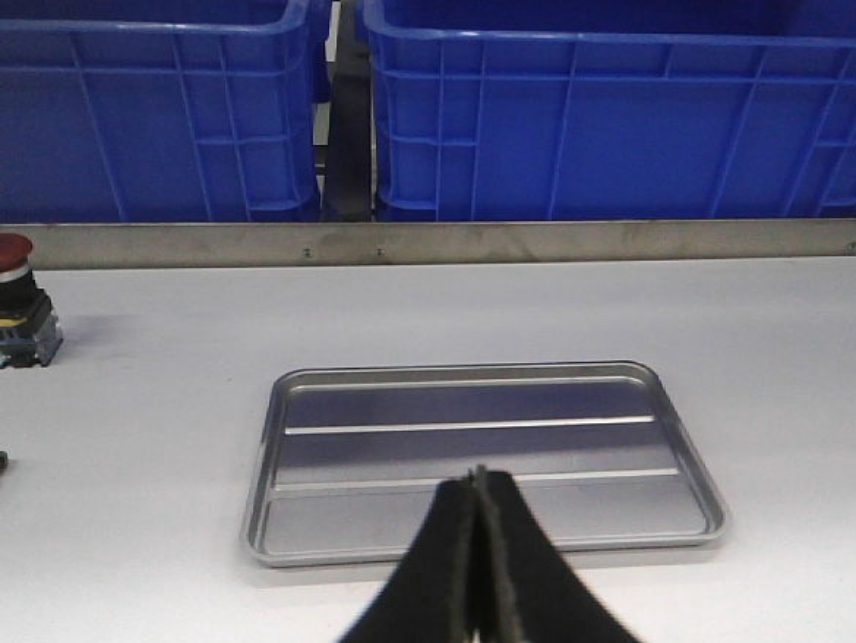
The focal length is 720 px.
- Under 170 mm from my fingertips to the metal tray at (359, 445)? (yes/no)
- no
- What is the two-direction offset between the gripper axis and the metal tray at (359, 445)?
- 64 mm to the left, 130 mm down
